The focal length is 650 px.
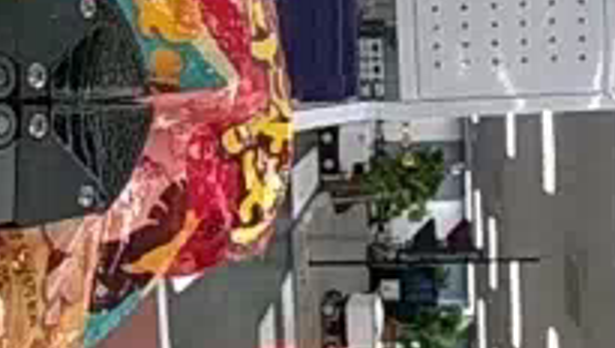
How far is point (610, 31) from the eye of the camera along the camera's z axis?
52.2 cm

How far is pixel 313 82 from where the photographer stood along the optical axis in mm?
1393

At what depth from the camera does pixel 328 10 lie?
136.5cm

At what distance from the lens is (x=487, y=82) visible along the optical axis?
54.7cm

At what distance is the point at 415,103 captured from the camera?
0.559 m

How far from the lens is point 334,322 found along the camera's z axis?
8161mm
